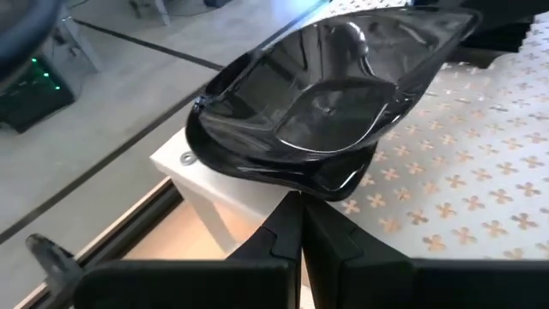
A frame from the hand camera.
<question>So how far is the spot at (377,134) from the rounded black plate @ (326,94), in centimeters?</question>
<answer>~2.9 cm</answer>
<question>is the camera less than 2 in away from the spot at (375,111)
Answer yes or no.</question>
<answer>No</answer>
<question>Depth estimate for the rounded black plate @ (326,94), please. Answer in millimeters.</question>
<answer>Looks like 114 mm.</answer>
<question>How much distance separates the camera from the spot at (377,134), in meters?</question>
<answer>0.096 m.</answer>
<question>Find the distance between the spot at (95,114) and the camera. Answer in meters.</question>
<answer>Somewhere near 1.958 m.</answer>
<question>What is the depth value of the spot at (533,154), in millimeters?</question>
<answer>Maybe 117 mm.</answer>
